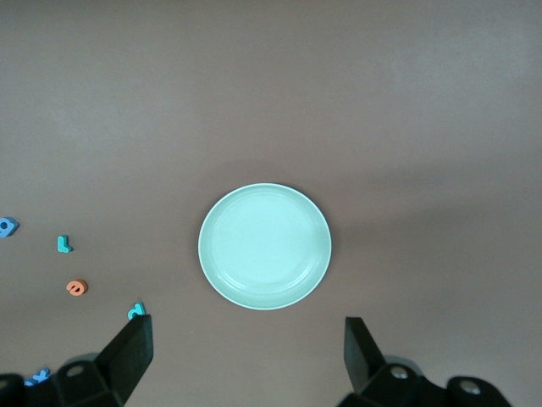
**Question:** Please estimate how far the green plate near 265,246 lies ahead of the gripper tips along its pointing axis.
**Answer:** 0.343 meters

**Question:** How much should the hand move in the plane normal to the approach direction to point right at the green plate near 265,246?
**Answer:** Right: 0.002 meters and down: 0.045 meters

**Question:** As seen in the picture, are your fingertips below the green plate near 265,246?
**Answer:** Yes

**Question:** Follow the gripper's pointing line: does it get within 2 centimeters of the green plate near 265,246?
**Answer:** No

